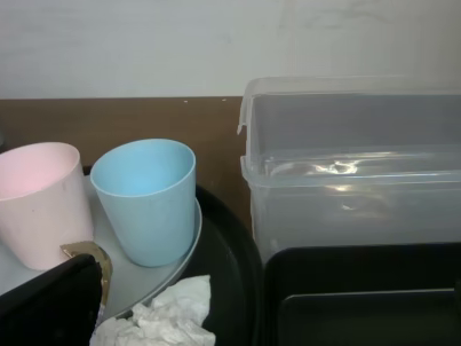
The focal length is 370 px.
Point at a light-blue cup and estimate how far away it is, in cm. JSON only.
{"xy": [143, 173], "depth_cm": 31.9}
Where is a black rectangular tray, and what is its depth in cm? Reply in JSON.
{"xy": [364, 296], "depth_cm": 28.5}
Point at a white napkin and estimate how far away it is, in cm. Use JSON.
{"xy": [163, 324], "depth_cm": 23.0}
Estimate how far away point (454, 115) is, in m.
0.428
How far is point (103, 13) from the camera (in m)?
0.568
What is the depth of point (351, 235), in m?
0.278
